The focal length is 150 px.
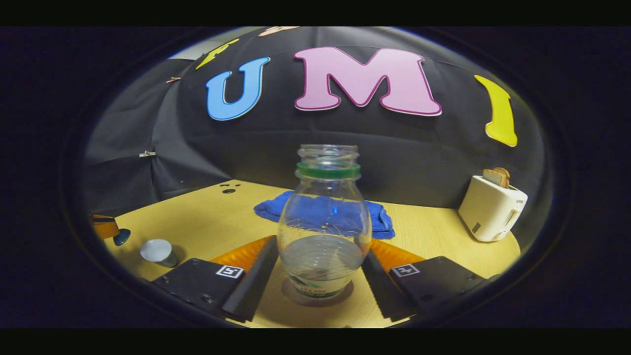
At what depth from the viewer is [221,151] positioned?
0.48 meters

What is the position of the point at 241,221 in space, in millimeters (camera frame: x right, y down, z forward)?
(-177, 87, 314)

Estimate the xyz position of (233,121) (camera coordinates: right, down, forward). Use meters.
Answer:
(-0.298, -0.280, 0.421)

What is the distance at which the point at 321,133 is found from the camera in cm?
38.9

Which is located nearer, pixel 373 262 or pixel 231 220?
pixel 373 262

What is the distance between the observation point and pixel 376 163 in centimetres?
38.8

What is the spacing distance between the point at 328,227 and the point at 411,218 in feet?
1.16

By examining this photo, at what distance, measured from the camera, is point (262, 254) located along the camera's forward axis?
104mm

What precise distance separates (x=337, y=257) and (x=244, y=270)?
0.06m

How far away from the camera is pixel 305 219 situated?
89mm

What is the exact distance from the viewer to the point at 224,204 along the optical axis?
0.39 meters

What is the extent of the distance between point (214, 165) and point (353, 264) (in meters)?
0.65

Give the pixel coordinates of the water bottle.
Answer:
[324, 232]

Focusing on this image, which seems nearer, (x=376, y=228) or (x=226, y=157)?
(x=376, y=228)

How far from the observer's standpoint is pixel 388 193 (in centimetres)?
42.5

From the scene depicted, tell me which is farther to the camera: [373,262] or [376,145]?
[376,145]

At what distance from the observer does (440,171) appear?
1.030ft
